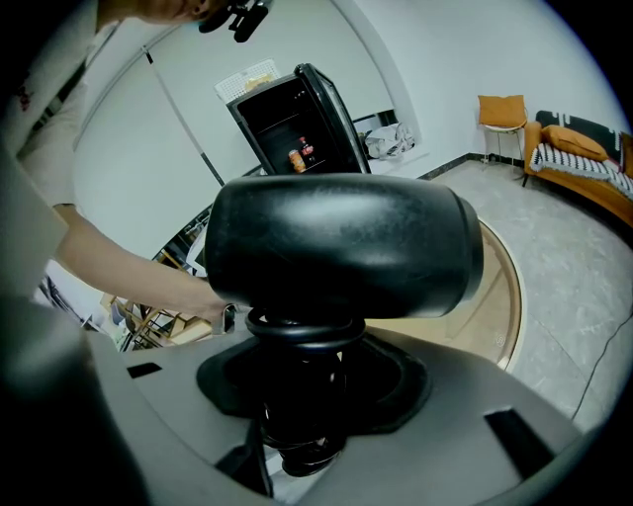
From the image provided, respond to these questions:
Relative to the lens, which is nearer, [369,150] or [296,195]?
[296,195]

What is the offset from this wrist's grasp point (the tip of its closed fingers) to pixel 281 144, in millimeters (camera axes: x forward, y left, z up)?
(564, 159, 589)

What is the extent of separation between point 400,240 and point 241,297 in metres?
0.085

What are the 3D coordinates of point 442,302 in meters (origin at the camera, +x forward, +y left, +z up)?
(0.064, -0.070, -0.029)

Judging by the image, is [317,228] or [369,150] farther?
[369,150]

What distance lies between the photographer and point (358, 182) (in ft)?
0.215

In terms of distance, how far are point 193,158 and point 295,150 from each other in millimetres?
895

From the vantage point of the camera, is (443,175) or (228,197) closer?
(228,197)

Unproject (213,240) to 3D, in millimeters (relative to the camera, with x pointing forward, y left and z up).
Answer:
(69, 52, 4)

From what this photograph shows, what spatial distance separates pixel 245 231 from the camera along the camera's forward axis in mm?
65

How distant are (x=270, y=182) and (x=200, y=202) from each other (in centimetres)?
140.9

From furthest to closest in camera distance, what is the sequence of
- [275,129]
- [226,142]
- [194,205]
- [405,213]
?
[194,205], [226,142], [275,129], [405,213]

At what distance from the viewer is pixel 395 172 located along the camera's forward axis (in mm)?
1121

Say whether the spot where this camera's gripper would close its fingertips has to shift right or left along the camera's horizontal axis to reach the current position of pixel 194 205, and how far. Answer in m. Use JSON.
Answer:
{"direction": "left", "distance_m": 1.012}

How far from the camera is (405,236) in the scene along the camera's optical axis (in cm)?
5.7

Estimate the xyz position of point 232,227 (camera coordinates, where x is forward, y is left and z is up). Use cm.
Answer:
(6.6, 3.9, 1.0)

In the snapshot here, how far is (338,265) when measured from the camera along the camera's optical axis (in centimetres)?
6.3

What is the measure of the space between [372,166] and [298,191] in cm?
137.1

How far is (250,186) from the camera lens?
0.070 metres

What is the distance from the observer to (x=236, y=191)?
0.070 meters

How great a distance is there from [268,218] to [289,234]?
0.040 feet

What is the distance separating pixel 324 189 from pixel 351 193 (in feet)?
0.040

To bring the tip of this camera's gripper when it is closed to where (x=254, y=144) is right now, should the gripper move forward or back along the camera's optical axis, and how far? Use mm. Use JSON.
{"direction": "forward", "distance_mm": 434}

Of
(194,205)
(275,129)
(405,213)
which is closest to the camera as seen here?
(405,213)

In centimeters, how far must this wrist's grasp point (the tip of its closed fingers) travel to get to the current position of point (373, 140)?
150.7

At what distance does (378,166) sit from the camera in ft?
3.603

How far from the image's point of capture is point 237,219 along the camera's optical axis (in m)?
0.066
